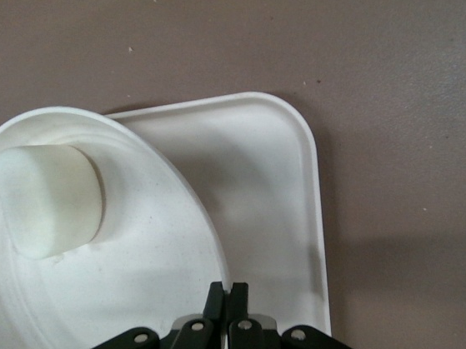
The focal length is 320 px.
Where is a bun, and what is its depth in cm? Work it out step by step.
Position in the image: (48, 199)
Edges: (36, 145), (65, 251)
Apparent size = √((65 − 36)² + (251 − 145)²) = 110 px
True size ≈ 6.8 cm
Distance = focal length × true size ÷ apparent size = 320 × 6.8 ÷ 110 = 19.8 cm
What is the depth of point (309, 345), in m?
0.10
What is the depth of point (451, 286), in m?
0.17
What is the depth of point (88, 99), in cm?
20.8
